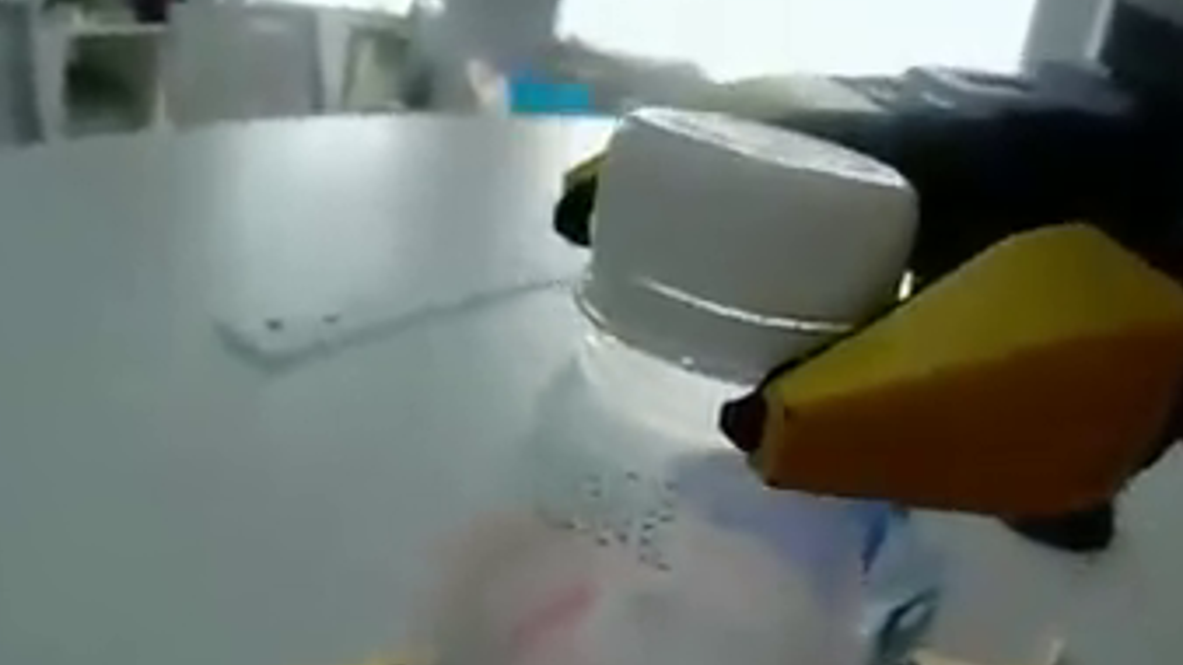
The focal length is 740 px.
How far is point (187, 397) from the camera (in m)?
0.30
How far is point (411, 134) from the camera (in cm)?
98.0
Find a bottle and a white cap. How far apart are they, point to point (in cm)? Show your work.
Bottle: at (649, 649), depth ≈ 8.1 cm
White cap: at (750, 239), depth ≈ 6.8 cm
Difference across the image ≈ 4.5 cm
Depth difference = 8.1 − 6.8 = 1.3 cm
Straight-line distance = √(difference across the image² + depth difference²) = √(4.5² + 1.3²) = 4.7 cm
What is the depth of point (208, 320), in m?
0.37
